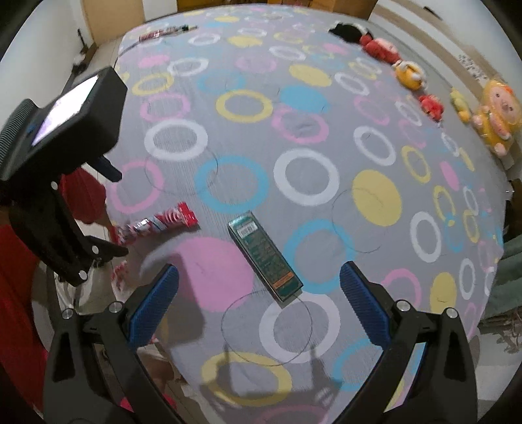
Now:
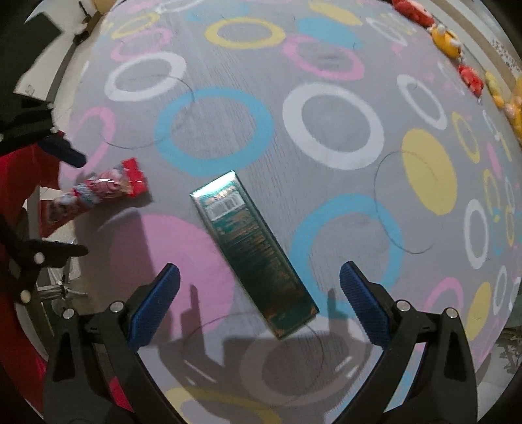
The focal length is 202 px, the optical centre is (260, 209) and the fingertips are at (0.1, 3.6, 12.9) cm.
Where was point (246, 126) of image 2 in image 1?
[252, 183]
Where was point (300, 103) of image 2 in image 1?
[284, 165]
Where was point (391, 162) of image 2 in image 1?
[344, 197]
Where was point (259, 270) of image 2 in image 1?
[267, 262]
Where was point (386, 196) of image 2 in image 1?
[340, 219]
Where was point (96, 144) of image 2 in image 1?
[149, 189]
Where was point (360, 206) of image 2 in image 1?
[323, 226]
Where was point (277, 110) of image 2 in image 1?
[270, 171]
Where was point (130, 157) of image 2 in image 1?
[181, 201]
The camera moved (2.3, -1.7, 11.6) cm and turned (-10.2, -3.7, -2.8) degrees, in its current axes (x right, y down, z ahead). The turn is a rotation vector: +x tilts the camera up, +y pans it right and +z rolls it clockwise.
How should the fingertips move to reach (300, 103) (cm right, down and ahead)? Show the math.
In image 1: (284, 165)
Lens distortion: too large to triangulate
Depth ≈ 17.0 cm
Right of the camera ≈ 3.7 cm
Down from the camera ≈ -10.2 cm
From the fingertips = (right, down, depth) - fingertips = (3.7, -10.2, 17.0) - (0.1, 3.6, 12.9) = (3.6, -13.8, 4.1) cm
Between the fingers? no
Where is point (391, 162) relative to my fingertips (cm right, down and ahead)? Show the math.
In image 1: (344, 197)
Lens distortion: too large to triangulate
Depth ≈ 16.5 cm
Right of the camera ≈ 12.9 cm
Down from the camera ≈ -4.7 cm
From the fingertips = (right, down, depth) - fingertips = (12.9, -4.7, 16.5) - (0.1, 3.6, 12.9) = (12.8, -8.3, 3.6) cm
Between the fingers? no
